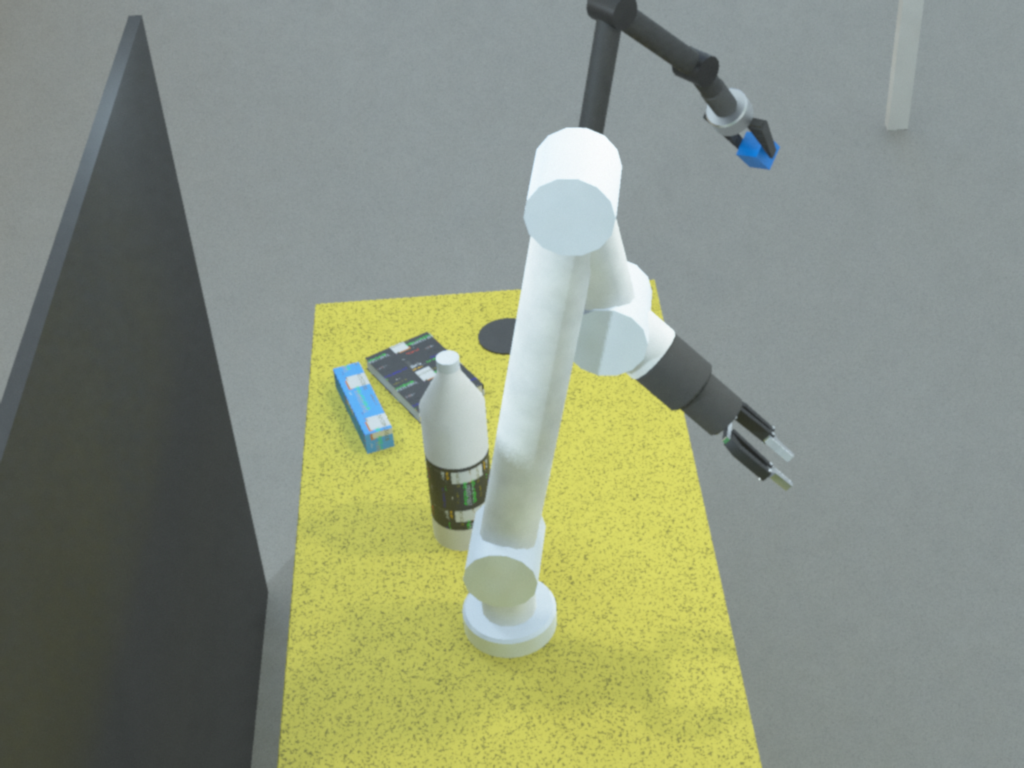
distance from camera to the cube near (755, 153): 8.7ft.
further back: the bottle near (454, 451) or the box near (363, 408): The box.
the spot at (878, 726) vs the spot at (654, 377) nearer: The spot at (654, 377).
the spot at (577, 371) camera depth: 8.0ft.
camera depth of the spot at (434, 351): 8.1ft.
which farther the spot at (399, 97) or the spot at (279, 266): The spot at (399, 97).
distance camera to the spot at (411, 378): 7.9ft.
